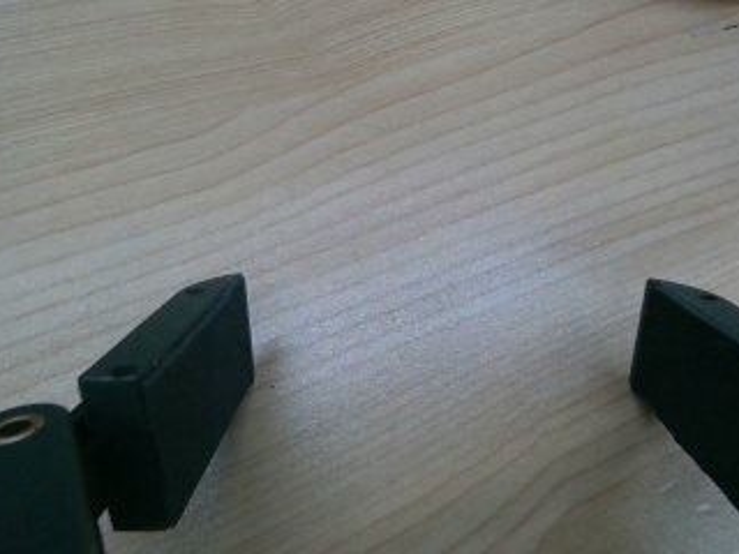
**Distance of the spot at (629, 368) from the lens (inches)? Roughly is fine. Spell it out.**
Four inches.

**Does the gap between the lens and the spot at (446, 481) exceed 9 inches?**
No.

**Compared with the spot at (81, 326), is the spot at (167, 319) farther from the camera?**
No.

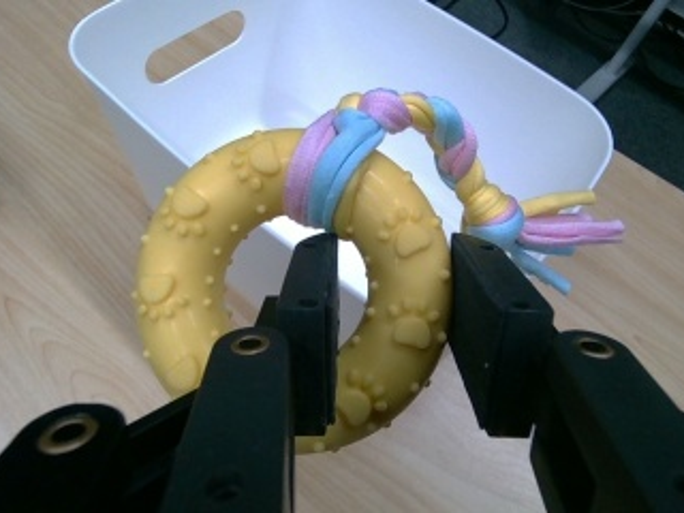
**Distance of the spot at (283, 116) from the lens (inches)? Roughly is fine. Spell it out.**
Sixteen inches.

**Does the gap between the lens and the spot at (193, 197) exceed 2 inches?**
Yes.

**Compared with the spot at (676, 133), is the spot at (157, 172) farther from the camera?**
No.

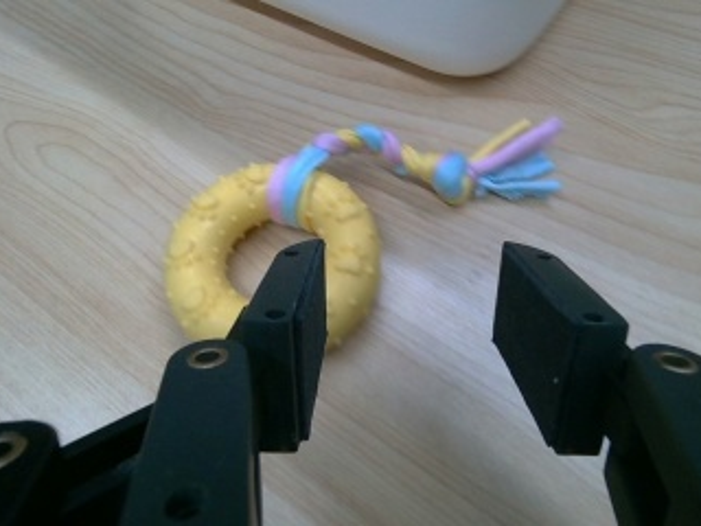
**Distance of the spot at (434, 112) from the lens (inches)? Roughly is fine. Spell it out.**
Eight inches.

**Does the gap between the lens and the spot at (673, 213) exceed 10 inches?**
No.

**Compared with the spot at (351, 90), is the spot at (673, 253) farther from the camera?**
No.

